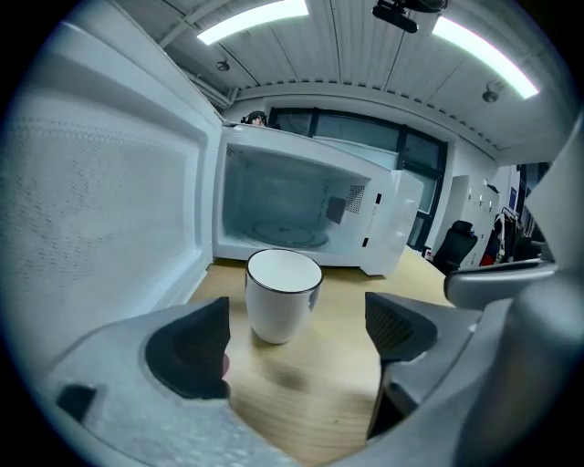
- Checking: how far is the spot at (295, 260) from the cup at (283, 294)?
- 50 millimeters
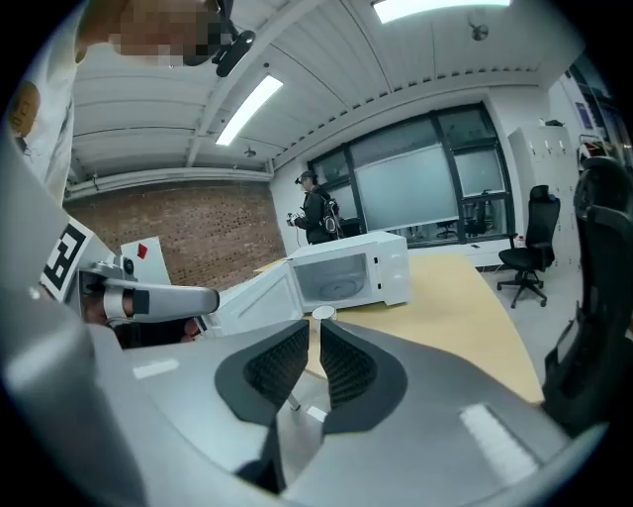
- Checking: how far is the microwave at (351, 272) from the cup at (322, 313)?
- 410 millimeters
